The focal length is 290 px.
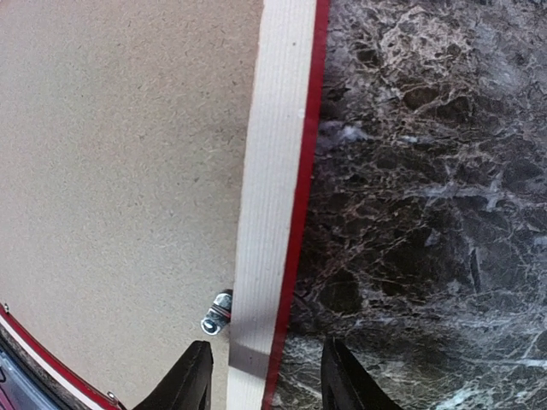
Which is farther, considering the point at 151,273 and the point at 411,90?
the point at 151,273

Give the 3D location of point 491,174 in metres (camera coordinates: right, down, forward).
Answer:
(0.072, -0.010, 0.074)

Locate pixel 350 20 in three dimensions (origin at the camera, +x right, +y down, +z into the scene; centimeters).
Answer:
(2.8, -6.1, 8.0)

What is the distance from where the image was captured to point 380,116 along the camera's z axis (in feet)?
0.275

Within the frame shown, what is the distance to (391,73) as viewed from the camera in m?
0.080

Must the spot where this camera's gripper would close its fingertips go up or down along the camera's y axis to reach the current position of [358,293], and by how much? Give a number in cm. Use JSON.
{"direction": "up", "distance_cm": 2.1}

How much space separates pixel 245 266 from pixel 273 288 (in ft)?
0.037

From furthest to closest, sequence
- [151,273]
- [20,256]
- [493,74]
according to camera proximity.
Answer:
[20,256], [151,273], [493,74]

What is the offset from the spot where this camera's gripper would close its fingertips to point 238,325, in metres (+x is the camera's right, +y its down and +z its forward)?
(-0.010, -0.010, 0.004)

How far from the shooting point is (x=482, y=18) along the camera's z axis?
0.211 feet

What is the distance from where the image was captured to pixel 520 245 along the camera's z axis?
0.074 metres

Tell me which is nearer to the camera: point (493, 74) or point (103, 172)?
point (493, 74)

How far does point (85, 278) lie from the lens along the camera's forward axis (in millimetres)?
139

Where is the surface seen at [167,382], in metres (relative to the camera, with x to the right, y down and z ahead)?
(-0.026, 0.046, 0.064)

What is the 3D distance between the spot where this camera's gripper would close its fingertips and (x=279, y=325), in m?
0.011

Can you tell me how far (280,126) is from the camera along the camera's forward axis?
0.081 metres

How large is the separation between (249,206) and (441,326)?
8.2 centimetres

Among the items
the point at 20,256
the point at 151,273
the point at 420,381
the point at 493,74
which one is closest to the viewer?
the point at 493,74

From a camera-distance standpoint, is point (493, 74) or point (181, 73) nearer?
point (493, 74)

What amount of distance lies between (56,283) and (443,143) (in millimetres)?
216

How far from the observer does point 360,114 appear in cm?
8.6

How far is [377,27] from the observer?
3.06 inches

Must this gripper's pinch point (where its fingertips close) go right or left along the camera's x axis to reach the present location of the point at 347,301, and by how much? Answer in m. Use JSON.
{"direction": "right", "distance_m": 0.029}

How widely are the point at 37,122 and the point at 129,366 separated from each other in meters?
0.157

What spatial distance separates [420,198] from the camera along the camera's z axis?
84 millimetres

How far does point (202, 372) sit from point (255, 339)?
2.4 centimetres

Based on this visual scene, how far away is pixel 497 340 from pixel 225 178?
123 mm
